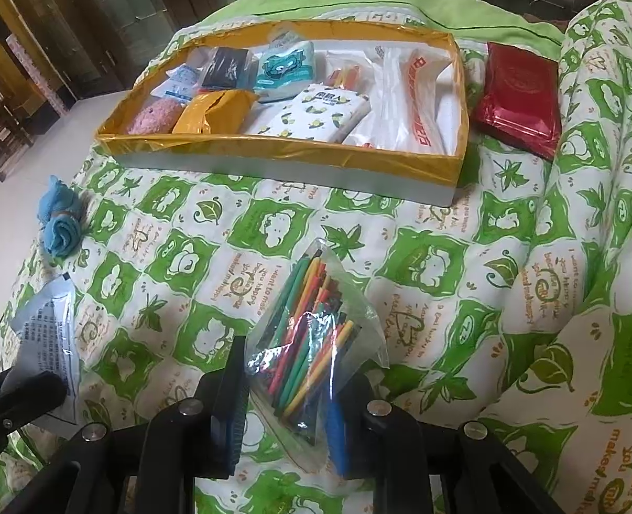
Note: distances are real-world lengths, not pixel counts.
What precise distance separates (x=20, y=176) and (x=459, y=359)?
251.3 centimetres

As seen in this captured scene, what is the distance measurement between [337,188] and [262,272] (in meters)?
0.072

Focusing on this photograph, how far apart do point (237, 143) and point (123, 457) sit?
171 millimetres

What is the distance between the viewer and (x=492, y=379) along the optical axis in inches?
4.16

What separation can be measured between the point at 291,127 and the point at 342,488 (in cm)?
20.7

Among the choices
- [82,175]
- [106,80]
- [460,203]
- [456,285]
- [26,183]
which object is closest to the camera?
[456,285]

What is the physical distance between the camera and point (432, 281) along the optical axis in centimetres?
16.0

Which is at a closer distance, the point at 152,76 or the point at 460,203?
the point at 460,203

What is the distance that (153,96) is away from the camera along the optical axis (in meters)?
0.275

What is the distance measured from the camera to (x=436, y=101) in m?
0.222

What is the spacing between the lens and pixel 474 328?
140 millimetres

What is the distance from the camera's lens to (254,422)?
0.140 meters

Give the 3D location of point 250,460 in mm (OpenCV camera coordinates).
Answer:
(-28, 95, 127)

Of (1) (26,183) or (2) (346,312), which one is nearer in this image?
(2) (346,312)

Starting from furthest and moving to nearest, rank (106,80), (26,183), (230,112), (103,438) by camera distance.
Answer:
1. (106,80)
2. (26,183)
3. (230,112)
4. (103,438)

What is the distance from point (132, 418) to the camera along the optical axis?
0.472 feet

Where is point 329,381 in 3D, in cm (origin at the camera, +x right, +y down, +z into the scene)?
(0.4, 3.6, 8.9)

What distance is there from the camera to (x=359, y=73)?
9.22 inches

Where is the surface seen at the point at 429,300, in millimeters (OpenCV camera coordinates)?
(58, 21, 155)

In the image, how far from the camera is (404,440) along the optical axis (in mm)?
67

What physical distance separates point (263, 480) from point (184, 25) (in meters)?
1.558

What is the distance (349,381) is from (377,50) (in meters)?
0.224

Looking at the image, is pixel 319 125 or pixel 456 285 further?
pixel 319 125
